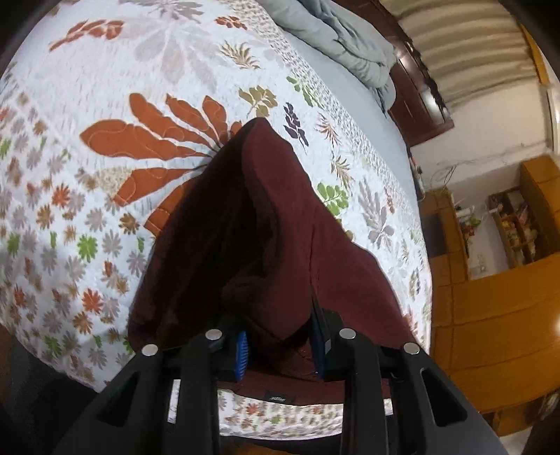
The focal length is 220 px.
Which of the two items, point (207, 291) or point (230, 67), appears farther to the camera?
point (230, 67)

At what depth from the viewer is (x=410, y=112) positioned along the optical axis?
1375 millimetres

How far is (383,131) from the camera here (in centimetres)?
87.5

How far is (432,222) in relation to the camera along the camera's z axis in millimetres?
1856

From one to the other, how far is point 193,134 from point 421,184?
2.249 metres

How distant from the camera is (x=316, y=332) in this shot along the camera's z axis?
78mm

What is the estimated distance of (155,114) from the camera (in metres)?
0.119

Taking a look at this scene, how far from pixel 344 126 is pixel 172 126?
489 millimetres

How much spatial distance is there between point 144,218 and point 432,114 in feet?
7.153

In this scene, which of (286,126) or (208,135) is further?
(286,126)

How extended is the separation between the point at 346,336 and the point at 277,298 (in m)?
0.034

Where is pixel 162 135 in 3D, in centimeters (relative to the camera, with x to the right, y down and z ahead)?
(-8.3, -7.2, 12.4)

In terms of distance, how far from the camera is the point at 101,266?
0.082m

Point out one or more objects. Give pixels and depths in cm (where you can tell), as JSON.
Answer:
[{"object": "pants", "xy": [266, 217], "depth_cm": 11.1}, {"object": "quilt", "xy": [105, 87]}, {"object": "small black label", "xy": [278, 399]}]

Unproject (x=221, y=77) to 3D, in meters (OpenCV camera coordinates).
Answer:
(-0.065, -0.181, 0.186)

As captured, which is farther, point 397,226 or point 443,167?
point 443,167

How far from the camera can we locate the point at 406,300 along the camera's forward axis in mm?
459

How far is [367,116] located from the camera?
2.445 feet
